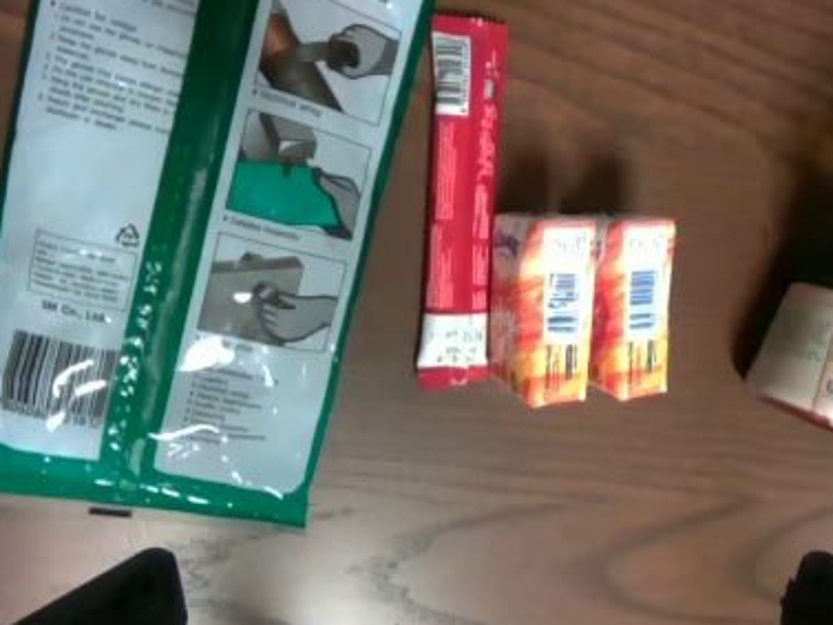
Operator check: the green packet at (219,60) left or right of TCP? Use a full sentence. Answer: Horizontally, the green packet at (219,60) is offset from the gripper to the left.
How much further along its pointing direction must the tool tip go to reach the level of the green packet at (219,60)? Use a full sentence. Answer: In the pointing direction, the distance still to close between the jaws and the green packet at (219,60) is 207 mm.
